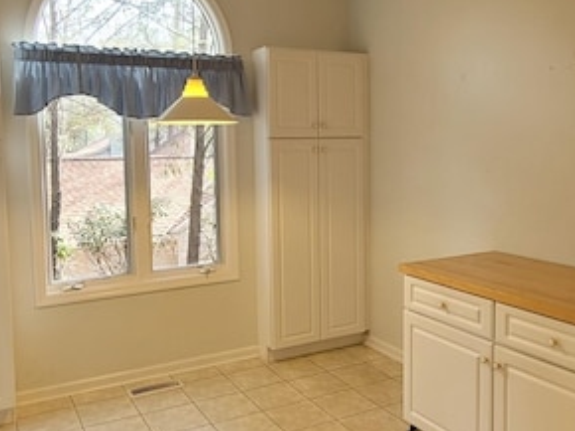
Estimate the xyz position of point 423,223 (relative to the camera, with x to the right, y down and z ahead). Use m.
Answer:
(0.87, 0.05, 3.91)

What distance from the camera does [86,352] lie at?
3849 millimetres

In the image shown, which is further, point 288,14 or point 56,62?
point 288,14

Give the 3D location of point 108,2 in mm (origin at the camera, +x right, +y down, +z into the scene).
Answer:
(-1103, -1317, 3793)

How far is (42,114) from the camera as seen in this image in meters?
3.60

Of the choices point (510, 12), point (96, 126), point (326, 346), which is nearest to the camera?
point (510, 12)

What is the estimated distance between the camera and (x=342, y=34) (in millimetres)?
4498

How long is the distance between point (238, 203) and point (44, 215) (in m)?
1.23

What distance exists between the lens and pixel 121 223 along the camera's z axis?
3932mm

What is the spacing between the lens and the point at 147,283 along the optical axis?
3976mm

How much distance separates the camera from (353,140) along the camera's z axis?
4.30 metres

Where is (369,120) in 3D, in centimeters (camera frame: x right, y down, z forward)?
(59, -68, 433)

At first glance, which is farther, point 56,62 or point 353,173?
point 353,173

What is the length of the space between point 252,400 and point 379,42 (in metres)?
2.48

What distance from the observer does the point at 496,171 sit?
10.9 feet

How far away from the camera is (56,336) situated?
3.76 meters

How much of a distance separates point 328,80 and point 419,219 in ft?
3.69

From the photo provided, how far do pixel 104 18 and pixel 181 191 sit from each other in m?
1.17

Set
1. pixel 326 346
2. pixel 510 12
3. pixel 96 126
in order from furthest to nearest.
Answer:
pixel 326 346
pixel 96 126
pixel 510 12

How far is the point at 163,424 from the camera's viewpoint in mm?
3425

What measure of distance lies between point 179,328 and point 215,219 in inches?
29.8

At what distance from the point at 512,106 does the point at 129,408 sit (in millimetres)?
2729
